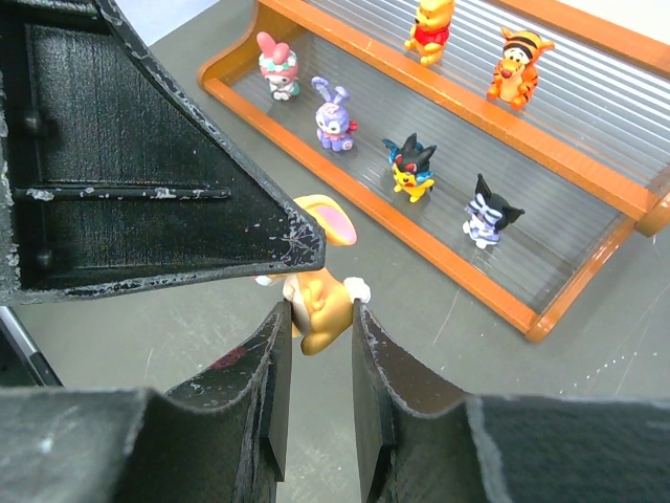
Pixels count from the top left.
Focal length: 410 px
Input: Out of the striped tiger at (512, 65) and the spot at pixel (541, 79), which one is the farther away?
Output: spot at pixel (541, 79)
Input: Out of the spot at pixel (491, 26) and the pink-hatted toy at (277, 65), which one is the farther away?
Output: pink-hatted toy at (277, 65)
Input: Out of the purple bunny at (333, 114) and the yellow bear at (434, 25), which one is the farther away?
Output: purple bunny
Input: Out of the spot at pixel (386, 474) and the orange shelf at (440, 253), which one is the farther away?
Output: orange shelf at (440, 253)
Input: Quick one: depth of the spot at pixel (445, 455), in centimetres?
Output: 4.6
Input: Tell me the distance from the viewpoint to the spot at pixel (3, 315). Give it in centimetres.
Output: 40.6
